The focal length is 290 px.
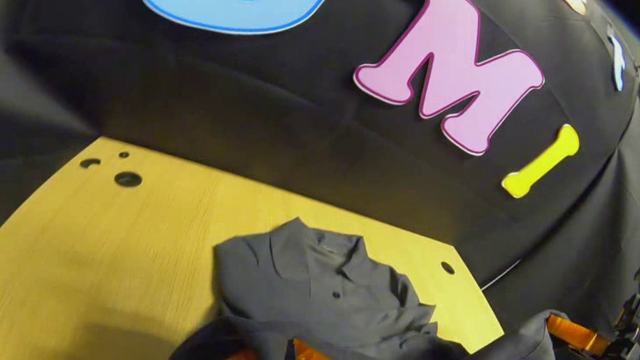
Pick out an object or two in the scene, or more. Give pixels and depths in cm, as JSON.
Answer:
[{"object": "wooden table", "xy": [69, 286], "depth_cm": 22.5}, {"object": "grey collared shirt", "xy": [325, 286], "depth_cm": 45.4}]

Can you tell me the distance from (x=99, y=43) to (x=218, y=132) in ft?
1.01

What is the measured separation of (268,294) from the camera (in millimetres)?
392

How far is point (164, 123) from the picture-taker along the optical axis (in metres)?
0.48

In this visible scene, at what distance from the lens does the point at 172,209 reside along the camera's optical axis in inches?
17.88

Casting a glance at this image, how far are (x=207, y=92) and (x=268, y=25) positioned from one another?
0.599 feet

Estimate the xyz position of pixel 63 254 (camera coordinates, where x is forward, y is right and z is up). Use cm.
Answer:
(25.4, -35.0, -10.1)

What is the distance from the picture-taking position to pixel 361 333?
389 mm

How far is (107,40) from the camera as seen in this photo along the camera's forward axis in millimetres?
307

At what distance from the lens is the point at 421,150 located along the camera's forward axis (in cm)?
54.1

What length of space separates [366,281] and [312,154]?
0.31 metres

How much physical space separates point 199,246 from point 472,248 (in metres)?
0.86

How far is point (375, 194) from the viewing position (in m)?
0.65

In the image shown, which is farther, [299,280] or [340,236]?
[340,236]

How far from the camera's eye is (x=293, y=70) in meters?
0.42

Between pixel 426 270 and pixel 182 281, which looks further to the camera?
pixel 426 270

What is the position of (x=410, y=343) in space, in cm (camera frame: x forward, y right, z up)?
(38.5, 16.7, -30.3)

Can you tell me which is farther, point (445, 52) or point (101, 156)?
point (101, 156)
